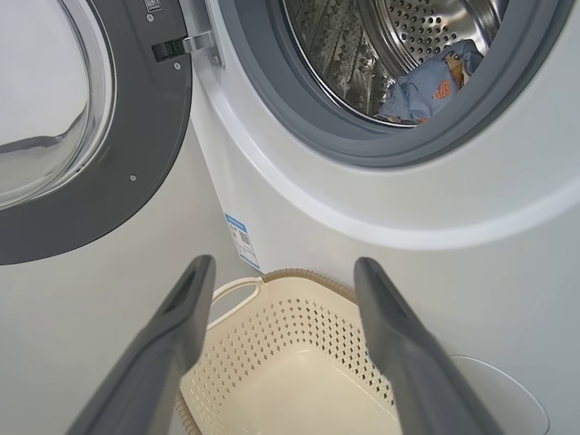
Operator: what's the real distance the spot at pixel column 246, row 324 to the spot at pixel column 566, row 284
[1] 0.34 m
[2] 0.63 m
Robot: 1
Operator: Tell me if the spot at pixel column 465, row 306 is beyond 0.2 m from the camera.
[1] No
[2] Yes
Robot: 2
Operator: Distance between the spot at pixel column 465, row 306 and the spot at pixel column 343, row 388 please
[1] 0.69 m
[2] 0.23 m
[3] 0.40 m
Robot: 2
